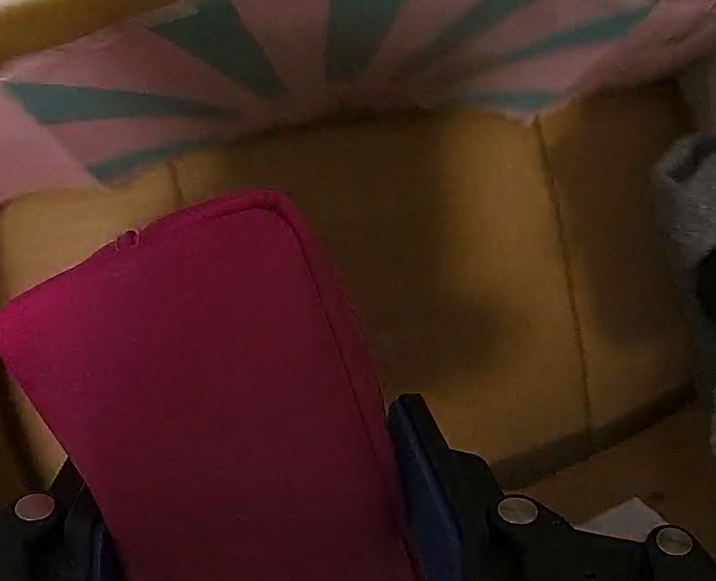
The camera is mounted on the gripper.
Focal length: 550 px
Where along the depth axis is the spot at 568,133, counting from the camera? I'd estimate 184 mm.
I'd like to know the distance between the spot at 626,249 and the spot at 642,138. roughly 46 mm
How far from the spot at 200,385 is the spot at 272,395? roughly 11 mm
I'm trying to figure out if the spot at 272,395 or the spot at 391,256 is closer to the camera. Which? The spot at 272,395.
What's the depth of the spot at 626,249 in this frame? Its depth is about 189 mm.
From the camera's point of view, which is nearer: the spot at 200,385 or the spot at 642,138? Looks like the spot at 200,385.
